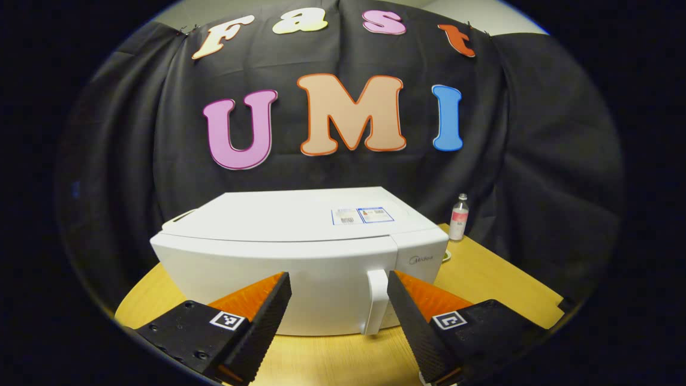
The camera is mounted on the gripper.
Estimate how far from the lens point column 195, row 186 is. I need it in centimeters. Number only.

56.1

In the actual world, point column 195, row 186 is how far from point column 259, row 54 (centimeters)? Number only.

60.6

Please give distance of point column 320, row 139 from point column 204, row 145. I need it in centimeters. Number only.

42.8

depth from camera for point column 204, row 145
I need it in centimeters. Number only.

53.5

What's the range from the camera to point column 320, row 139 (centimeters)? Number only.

55.7

